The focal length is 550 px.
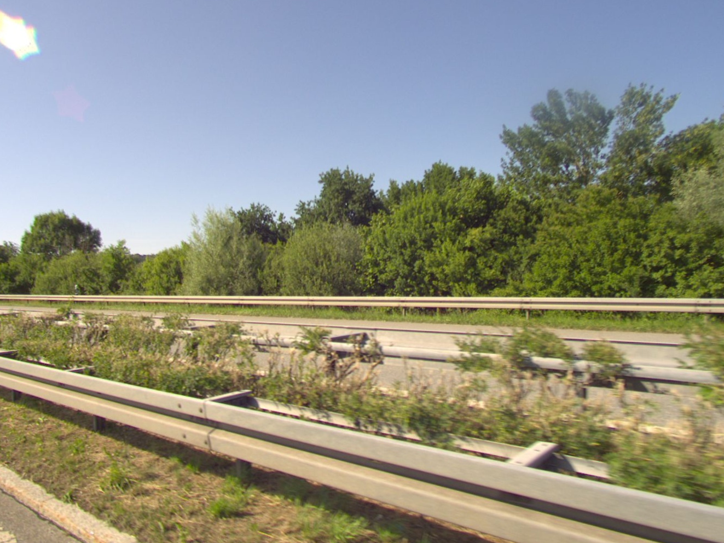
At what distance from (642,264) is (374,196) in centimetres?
2618

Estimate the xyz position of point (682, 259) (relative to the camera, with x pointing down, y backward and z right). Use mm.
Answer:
(-322, -16432, 9009)

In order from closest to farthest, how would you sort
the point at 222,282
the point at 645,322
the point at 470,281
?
the point at 645,322, the point at 470,281, the point at 222,282

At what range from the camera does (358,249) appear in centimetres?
2402

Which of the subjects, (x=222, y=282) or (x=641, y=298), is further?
(x=222, y=282)

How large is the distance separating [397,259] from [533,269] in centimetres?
492

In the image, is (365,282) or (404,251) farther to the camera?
(365,282)

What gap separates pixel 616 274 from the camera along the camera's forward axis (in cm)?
1684

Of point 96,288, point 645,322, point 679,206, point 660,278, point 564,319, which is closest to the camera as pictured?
point 645,322

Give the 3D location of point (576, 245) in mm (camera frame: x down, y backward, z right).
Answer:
(-787, -17832, 6648)

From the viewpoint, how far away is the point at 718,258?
16439 millimetres

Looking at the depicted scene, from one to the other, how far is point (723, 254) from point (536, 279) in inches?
197

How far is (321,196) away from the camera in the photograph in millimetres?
44596

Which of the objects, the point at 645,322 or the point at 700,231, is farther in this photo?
the point at 700,231

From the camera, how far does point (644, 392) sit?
2.90 meters

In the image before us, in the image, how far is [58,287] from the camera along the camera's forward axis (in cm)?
4095

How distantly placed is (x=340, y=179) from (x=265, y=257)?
47.9ft

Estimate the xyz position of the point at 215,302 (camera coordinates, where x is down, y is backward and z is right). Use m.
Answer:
(1.33, -23.73, -6.52)

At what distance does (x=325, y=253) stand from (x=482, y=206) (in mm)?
7290

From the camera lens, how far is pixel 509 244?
2060 cm

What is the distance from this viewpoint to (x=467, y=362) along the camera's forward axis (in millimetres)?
3823

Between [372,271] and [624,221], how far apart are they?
367 inches

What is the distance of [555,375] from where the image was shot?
3815 millimetres
